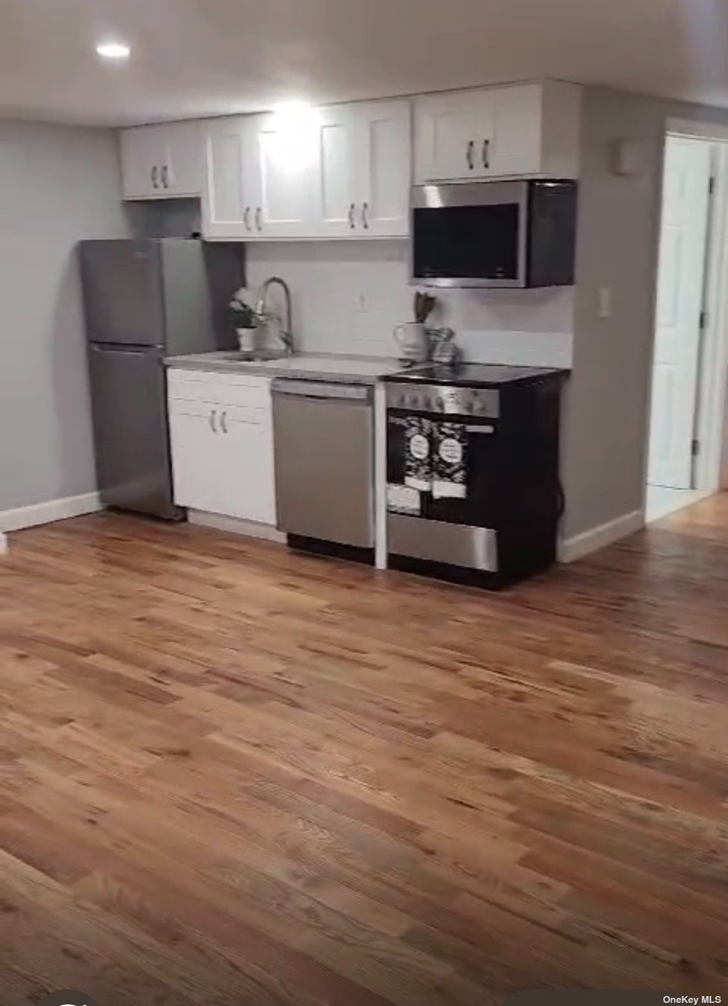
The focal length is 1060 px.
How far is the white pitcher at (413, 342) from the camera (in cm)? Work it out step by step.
Endpoints: (414, 321), (414, 362)
Physical size ~ 20.3 cm
Size in pixels = 362 - 321 = 41 px
Distance = focal length * physical size / size in pixels = 1060 * 20.3 / 41 = 524.8 cm
